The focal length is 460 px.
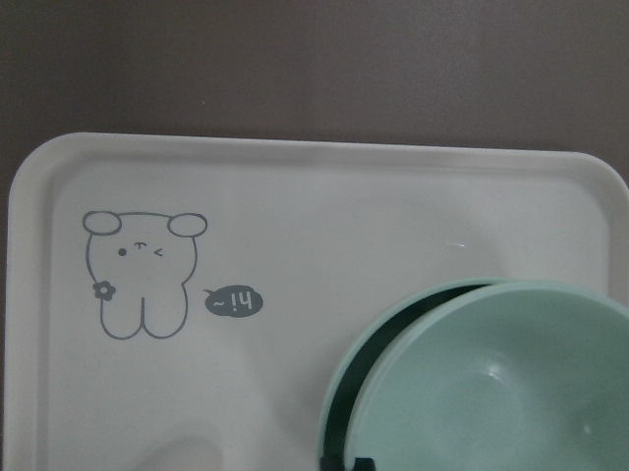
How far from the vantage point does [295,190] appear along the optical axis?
232 millimetres

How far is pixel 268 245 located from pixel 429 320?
0.089 m

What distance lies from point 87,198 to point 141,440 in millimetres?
122

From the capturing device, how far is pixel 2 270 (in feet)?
0.727

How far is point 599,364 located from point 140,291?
20.9 centimetres

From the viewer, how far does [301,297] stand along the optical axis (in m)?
0.232

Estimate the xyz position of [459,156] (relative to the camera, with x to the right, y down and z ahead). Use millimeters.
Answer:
(75, -42, 236)

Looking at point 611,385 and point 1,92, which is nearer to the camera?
point 611,385

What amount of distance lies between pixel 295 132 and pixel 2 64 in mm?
148

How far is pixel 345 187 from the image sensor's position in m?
0.234

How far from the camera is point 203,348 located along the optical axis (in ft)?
0.749

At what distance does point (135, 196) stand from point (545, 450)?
223 millimetres

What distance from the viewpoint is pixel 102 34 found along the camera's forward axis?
227 mm

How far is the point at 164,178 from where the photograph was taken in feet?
0.745

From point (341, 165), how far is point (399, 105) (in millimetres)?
44

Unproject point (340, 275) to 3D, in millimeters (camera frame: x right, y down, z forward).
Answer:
(13, 19, 233)

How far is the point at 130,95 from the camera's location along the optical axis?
228mm

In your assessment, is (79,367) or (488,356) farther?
(79,367)

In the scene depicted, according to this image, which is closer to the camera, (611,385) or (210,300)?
(611,385)

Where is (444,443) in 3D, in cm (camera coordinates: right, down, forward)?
(5.7, 9.1, 20.2)

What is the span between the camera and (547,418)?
0.201 m
